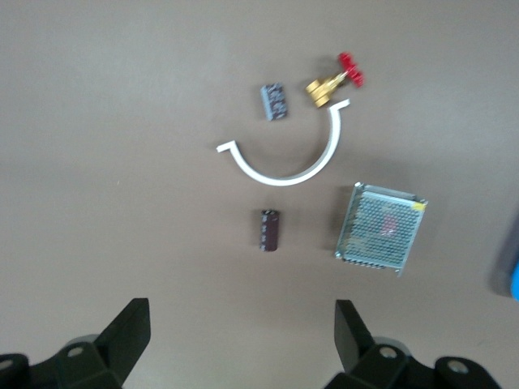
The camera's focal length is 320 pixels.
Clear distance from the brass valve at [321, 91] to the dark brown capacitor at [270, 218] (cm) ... 16.6
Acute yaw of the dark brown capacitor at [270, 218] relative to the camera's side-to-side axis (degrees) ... 87
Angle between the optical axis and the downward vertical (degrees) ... 15
